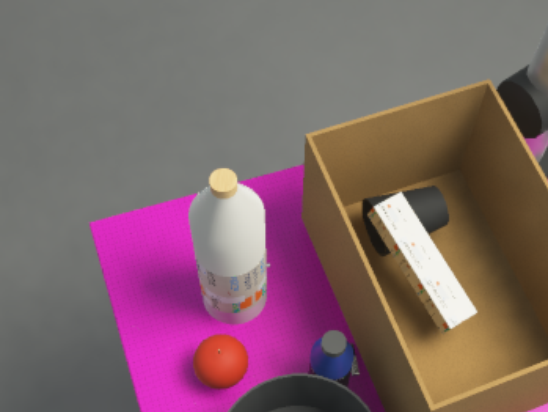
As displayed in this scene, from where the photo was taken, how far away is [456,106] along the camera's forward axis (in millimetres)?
1227

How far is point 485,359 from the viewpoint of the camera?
1.246 metres

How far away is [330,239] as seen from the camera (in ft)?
3.985

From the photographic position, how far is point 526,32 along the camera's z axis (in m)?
2.571

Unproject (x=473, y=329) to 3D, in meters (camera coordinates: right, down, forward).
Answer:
(0.277, 0.171, 1.268)

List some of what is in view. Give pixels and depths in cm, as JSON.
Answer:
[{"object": "bottle", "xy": [332, 357], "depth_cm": 111.4}, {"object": "box", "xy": [421, 263], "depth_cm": 120.8}]

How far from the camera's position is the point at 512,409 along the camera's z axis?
3.808 ft

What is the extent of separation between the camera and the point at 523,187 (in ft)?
3.918

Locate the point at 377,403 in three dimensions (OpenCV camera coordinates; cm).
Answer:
(13.8, 26.2, 122.2)

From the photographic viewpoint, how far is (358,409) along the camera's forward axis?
112.7 cm

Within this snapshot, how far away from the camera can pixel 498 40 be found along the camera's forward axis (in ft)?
8.388
